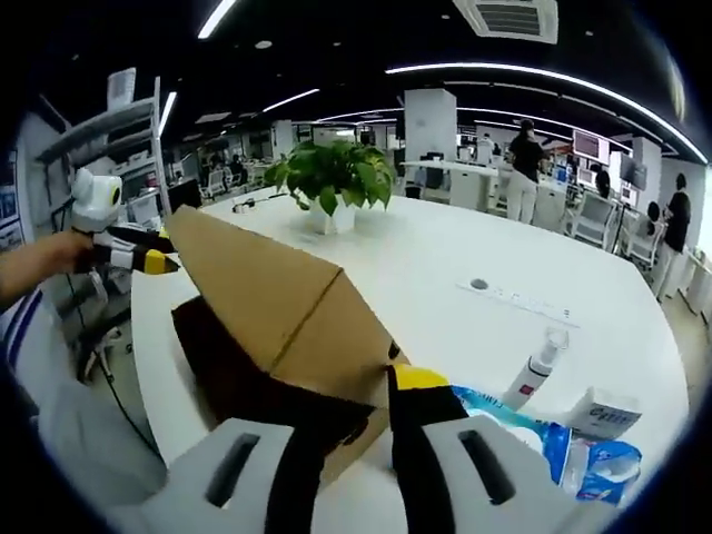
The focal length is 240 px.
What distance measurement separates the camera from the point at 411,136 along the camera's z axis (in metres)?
4.920

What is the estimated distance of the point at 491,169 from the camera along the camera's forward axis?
279.6 cm

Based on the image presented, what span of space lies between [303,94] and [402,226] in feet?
18.190

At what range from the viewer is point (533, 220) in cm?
214.9

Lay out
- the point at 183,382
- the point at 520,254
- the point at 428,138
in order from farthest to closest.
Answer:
the point at 428,138
the point at 520,254
the point at 183,382

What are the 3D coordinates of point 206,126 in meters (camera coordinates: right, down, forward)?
(-4.149, -3.755, 4.645)

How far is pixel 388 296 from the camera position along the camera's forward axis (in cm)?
42.7

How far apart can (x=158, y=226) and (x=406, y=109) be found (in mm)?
5603

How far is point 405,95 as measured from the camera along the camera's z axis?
4525 millimetres

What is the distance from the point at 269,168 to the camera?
621 millimetres

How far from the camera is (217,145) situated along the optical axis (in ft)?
16.509

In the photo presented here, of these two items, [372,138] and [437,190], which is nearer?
[437,190]

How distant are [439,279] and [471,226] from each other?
1.277 feet

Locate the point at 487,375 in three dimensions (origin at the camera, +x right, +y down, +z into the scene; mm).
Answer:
(175, 152, 253)

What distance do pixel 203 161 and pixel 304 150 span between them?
6383mm

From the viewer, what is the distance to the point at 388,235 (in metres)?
0.685

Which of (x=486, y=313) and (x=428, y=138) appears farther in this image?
(x=428, y=138)

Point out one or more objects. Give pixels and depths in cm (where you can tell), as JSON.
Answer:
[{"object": "white bottle", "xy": [536, 367], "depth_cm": 16.2}, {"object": "box", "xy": [224, 356]}, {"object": "small carton", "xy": [606, 416]}, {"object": "lid", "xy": [257, 295]}, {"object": "potted green plant", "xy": [334, 178], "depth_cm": 59.3}, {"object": "small cable port", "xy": [478, 284]}]
